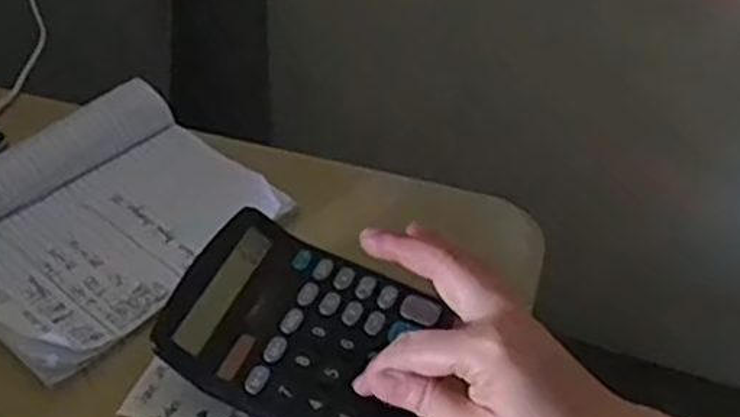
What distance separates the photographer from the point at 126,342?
487 millimetres

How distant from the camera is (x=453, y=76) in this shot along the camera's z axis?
1216 mm

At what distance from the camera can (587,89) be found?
1169 mm

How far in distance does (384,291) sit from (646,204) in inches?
32.67

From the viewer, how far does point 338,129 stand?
1.261m

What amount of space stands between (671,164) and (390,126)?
15.47 inches

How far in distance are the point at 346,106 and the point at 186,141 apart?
0.656 meters

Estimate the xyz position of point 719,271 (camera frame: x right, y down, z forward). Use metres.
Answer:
(0.497, 0.090, 1.242)

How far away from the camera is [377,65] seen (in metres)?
1.218

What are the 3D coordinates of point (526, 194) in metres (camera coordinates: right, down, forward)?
(0.233, -0.021, 1.286)

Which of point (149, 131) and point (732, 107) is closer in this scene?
point (149, 131)

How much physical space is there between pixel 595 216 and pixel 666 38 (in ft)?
1.010

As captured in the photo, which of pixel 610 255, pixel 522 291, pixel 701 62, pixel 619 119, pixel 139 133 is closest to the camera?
pixel 522 291

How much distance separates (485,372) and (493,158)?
89.3cm

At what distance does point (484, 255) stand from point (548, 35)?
0.662 meters

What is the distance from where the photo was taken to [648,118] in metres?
1.155

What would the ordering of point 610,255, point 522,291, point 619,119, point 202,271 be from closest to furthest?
point 202,271 < point 522,291 < point 619,119 < point 610,255

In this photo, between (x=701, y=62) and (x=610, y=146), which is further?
(x=610, y=146)

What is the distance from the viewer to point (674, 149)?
1164 mm

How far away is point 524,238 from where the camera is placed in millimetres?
572

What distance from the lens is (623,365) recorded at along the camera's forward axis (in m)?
1.350

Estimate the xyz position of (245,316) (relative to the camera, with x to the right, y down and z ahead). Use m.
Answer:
(-0.069, 0.060, 0.470)
